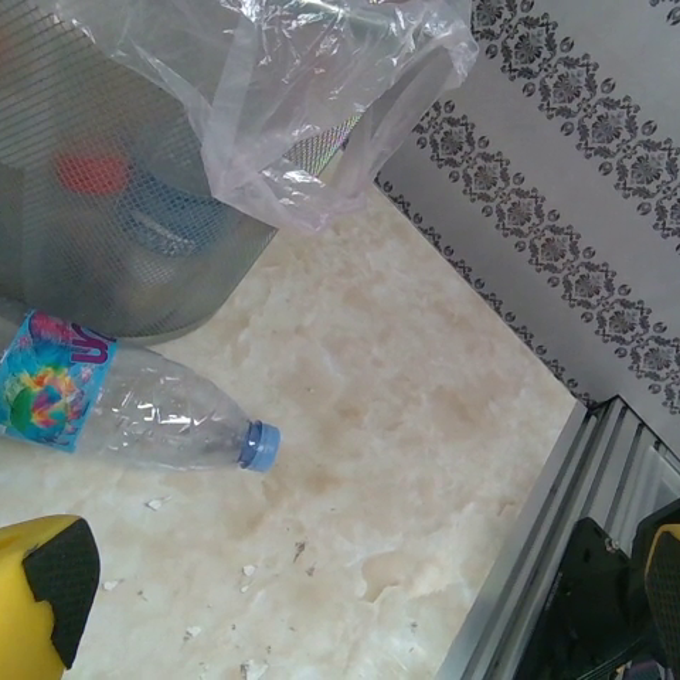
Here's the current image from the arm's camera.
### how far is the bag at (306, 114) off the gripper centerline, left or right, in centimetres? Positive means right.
-2.7

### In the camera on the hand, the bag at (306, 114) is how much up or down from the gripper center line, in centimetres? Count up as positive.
+5.7

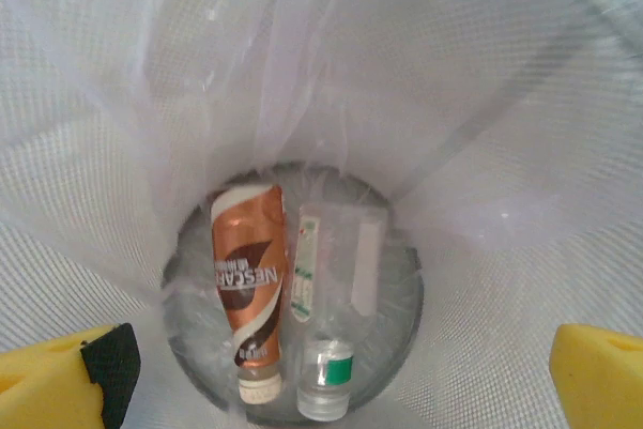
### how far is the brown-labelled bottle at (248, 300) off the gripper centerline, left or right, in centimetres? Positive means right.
-6.8

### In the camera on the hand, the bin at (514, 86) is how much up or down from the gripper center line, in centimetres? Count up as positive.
+3.7

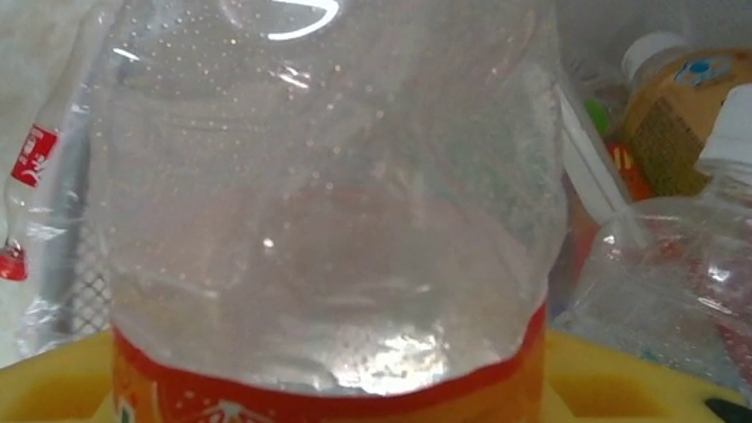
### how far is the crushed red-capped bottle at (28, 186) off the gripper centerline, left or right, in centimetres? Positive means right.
-24.4

